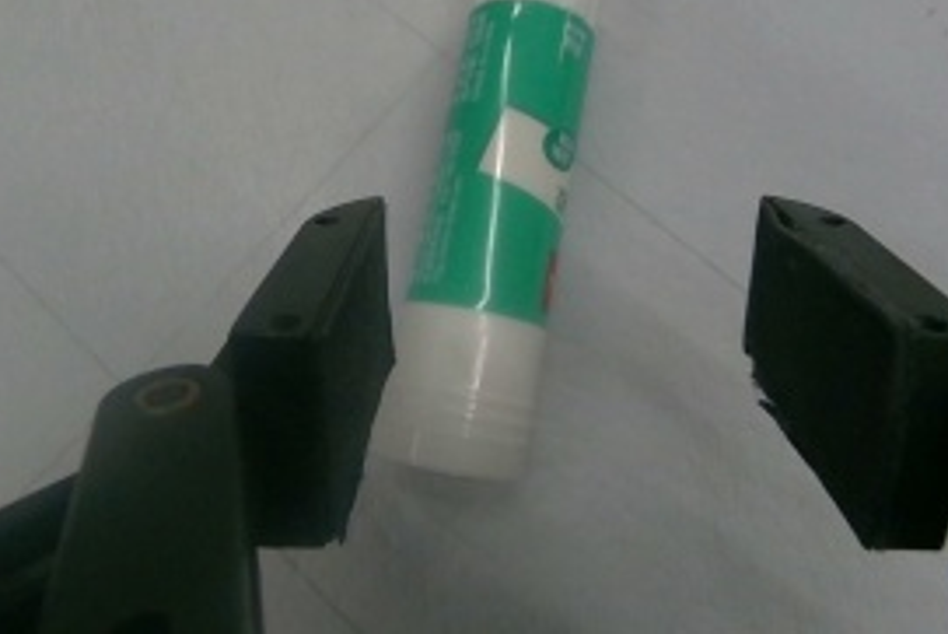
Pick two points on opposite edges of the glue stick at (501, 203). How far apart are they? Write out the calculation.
Physical size ≈ 2.2 cm
Edge pixels: (435, 190), (562, 216)
Size in the image = √((562 − 435)² + (216 − 190)²) = 130 px
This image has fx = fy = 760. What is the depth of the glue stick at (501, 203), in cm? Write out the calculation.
Depth = focal length × physical size ÷ size in the image = 760 × 2.2 ÷ 130 = 12.9 cm
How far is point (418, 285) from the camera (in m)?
0.127
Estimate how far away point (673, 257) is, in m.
0.149
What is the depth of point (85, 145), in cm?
15.8
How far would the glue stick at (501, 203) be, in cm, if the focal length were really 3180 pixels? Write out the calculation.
Depth = focal length × physical size ÷ size in the image = 3180 × 2.2 ÷ 130 = 53.8 cm
